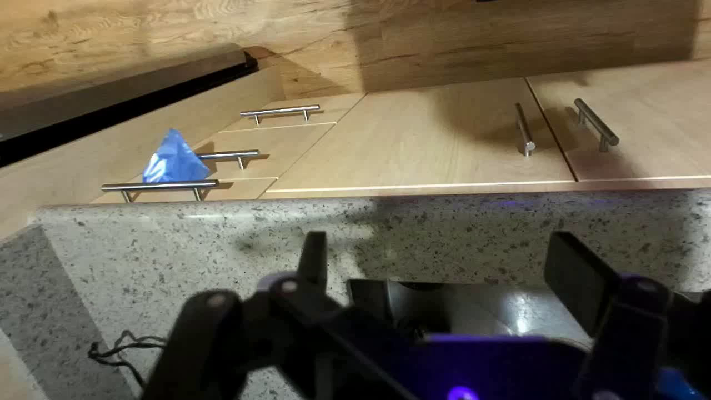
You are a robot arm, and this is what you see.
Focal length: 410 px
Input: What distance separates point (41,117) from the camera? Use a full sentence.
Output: The photo places point (41,117) at a depth of 629 millimeters.
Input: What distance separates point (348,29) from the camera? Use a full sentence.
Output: The photo places point (348,29) at a depth of 1198 millimeters.
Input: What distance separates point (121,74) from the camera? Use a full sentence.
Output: The photo places point (121,74) at a depth of 810 millimeters.
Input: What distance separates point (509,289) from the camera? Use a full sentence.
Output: The photo places point (509,289) at a depth of 609 millimeters.
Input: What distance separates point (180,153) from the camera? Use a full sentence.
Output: The photo places point (180,153) at a depth of 681 millimeters.
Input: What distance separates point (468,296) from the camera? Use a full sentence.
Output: The photo places point (468,296) at a depth of 631 millimeters.
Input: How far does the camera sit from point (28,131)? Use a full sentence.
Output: The distance from the camera to point (28,131) is 602 millimeters.
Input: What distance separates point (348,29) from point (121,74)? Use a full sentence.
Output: The actual distance between point (348,29) and point (121,74) is close to 640 millimeters.
